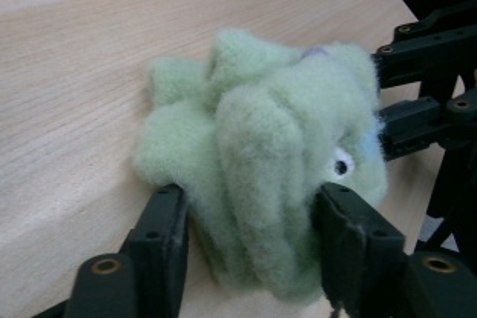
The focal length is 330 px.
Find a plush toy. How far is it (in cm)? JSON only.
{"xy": [261, 129], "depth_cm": 8.1}
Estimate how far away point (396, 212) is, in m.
0.190
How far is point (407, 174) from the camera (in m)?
0.213
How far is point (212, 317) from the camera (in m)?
0.108
